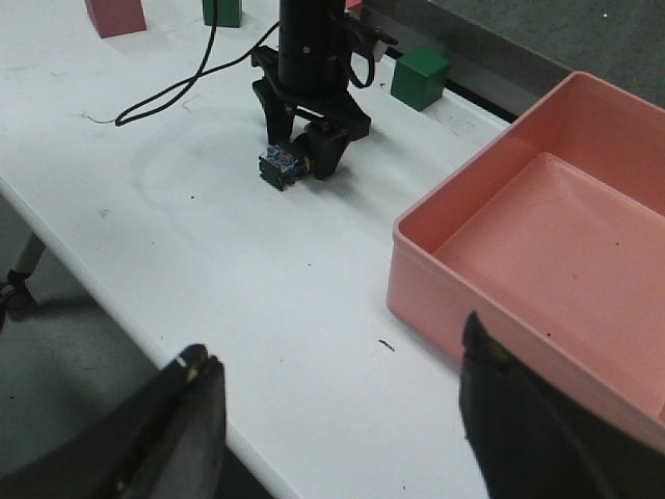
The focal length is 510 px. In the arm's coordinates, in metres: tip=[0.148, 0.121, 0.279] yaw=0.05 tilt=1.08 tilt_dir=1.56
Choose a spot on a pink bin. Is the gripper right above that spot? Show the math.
Pink bin: pixel (541, 238)
Spot straight below the gripper: below the picture
Error right in the picture ≈ 0.227 m
Error up in the picture ≈ 0.279 m
Picture right, in the arm's axes = (cos(yaw), sin(yaw)) = (cos(0.05), sin(0.05)) = (0.999, 0.050)
Picture up, in the arm's axes = (-sin(yaw), cos(yaw)) = (-0.050, 0.999)
Move = error right × picture right + error up × picture up = 0.227 × (0.999, 0.050) + 0.279 × (-0.050, 0.999) = (0.213, 0.290) m
New position = tip + move = (0.148, 0.121) + (0.213, 0.290) = (0.361, 0.411) m
Length of the move = √(0.213² + 0.290²) = 0.360 m
Lined up (within 0.02 m)? 0.360 ≥ 0.02, so no
